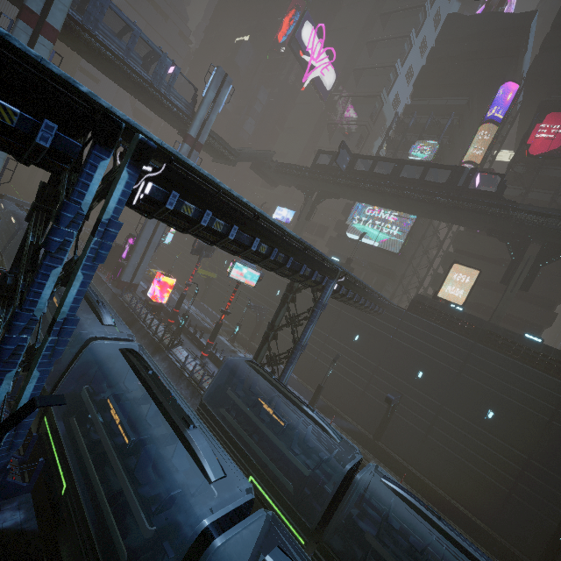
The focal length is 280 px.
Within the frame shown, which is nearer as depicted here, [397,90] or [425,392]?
[425,392]

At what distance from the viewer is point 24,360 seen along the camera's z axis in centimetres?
905

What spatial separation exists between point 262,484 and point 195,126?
33.2 metres

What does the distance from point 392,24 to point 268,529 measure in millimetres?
78616

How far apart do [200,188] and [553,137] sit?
41.8 metres

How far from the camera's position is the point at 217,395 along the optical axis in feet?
53.0

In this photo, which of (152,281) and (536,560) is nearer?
(536,560)

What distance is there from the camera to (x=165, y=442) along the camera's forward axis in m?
9.08

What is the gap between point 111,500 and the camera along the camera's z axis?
27.4ft

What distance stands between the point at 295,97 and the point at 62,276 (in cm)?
8013

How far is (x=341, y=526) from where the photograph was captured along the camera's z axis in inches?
494

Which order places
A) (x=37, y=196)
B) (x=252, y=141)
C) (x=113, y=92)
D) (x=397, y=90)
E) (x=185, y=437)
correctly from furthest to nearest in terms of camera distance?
(x=113, y=92) > (x=252, y=141) > (x=397, y=90) > (x=37, y=196) > (x=185, y=437)

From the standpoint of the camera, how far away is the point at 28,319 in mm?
7145

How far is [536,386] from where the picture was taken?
821 inches

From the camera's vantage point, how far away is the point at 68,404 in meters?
11.0

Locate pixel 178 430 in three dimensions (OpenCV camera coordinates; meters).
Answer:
(-2.90, 4.27, 7.97)

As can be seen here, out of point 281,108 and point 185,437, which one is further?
point 281,108

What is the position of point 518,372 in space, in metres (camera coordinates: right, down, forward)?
(18.29, 7.11, 21.56)

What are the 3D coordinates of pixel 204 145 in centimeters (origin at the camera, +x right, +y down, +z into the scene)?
(-972, -1737, 3597)

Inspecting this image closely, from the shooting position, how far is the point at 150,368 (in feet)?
32.3

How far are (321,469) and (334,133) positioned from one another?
5966cm

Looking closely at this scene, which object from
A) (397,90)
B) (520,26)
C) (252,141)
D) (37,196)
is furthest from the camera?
(252,141)

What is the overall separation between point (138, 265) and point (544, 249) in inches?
1602
